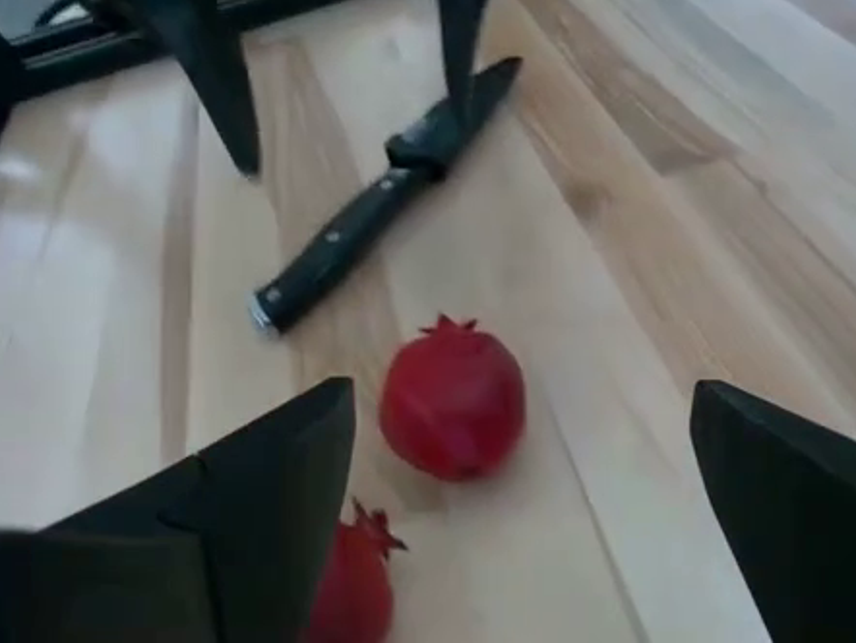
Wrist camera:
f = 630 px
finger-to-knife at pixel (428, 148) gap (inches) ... 8.4
